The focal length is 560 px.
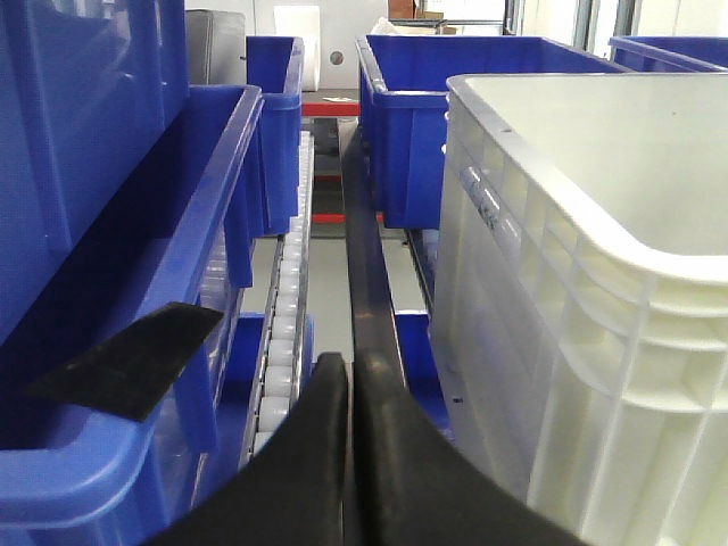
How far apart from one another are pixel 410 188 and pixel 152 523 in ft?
1.631

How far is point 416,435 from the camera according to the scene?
0.084 metres

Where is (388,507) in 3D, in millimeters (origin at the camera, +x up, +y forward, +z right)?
(-31, 67, 4)

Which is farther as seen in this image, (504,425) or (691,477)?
(504,425)

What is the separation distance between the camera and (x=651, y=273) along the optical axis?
0.541 ft

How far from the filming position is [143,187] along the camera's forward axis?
59.0cm

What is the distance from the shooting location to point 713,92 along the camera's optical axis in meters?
0.401

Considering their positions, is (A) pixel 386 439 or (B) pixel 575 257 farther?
(B) pixel 575 257

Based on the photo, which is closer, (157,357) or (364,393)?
(364,393)

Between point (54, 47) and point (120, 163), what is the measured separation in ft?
0.364

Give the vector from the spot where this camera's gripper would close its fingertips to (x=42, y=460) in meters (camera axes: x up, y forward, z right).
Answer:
(-0.032, 0.046, -0.091)

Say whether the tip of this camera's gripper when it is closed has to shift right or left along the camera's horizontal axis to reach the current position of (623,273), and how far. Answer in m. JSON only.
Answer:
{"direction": "right", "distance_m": 0.082}

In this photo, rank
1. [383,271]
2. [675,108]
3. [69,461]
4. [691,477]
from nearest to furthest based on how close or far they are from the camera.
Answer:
[69,461], [691,477], [675,108], [383,271]

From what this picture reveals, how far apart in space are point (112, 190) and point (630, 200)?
0.381 meters

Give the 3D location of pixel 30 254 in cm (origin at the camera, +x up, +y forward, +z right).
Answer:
(-0.2, 26.2, -14.8)

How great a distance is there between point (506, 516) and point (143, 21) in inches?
16.92

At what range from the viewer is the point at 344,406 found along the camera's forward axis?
0.095m

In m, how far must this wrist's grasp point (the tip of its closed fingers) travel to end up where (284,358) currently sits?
0.375

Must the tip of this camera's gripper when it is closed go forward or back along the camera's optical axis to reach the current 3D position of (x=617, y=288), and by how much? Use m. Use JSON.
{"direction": "forward", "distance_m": 0.055}

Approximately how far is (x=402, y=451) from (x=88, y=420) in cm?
13.9

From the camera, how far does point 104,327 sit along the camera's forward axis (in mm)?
462

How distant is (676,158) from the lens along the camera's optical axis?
42.7 centimetres

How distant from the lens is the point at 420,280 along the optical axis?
2.086 ft

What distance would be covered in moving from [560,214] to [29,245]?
0.231 meters

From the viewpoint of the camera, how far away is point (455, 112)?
0.381 m

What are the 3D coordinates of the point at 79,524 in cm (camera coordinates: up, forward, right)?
(-8.0, 16.5, -7.9)

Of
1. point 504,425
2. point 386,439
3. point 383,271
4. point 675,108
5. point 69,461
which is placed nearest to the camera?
point 386,439
